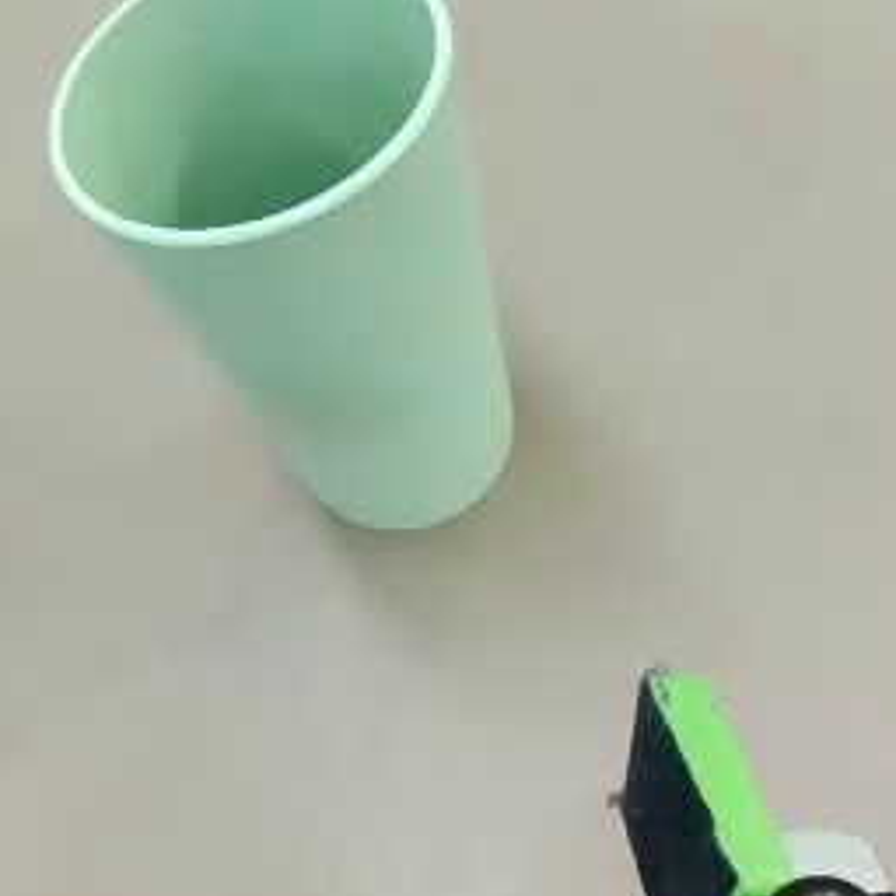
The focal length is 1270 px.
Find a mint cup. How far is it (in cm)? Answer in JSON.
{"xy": [257, 120], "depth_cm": 31.0}
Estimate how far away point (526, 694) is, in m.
0.325
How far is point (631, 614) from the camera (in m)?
0.327
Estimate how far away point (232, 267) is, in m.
0.242
